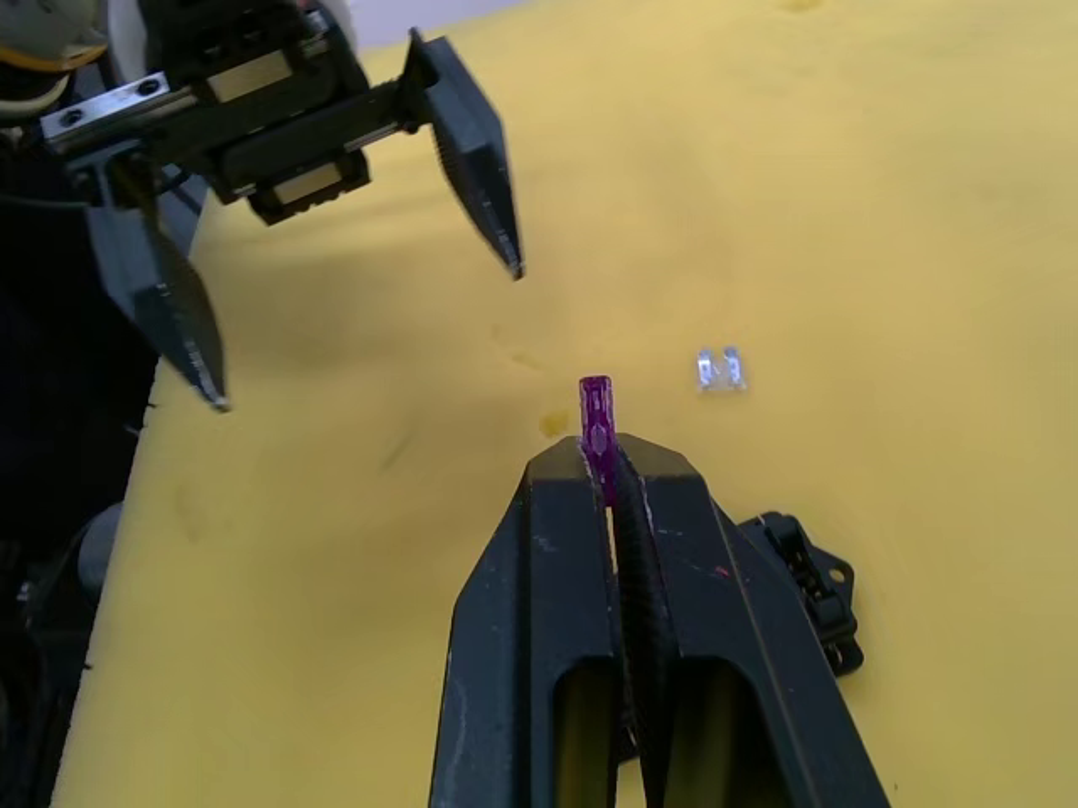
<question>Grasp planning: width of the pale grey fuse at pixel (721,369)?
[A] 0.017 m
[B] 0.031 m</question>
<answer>A</answer>
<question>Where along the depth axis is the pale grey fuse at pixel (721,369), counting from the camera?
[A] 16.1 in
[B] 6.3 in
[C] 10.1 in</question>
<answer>C</answer>
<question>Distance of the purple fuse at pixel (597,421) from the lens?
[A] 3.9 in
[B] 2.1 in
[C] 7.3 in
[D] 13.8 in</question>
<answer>A</answer>
